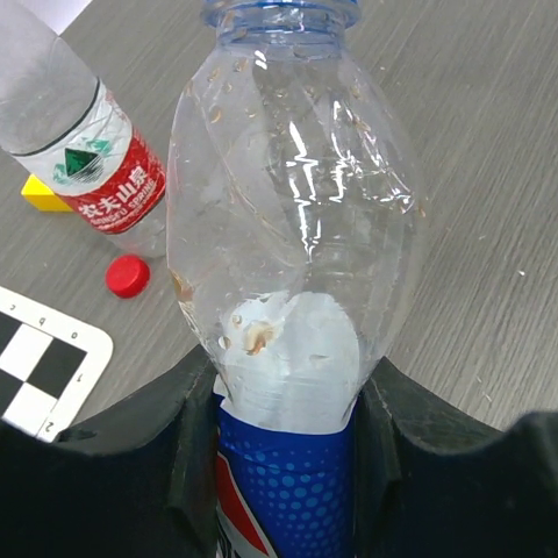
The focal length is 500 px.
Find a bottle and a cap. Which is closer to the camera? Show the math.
Bottle: at (36, 99), depth: about 25.5 cm
Cap: at (129, 273), depth: about 36.4 cm
Comparison: 25.5 < 36.4
Closer: bottle
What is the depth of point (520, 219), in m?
0.309
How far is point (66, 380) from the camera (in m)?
0.350
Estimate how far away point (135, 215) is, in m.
0.331
